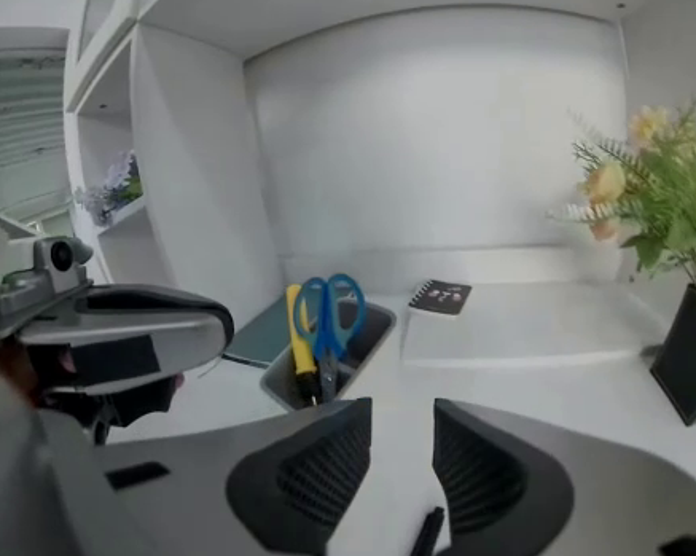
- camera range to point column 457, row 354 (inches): 10
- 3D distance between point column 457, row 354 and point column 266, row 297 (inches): 15
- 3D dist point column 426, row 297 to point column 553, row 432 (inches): 13
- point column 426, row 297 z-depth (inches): 15
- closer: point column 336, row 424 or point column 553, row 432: point column 553, row 432
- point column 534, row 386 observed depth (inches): 7
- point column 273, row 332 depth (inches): 16
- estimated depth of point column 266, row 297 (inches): 19
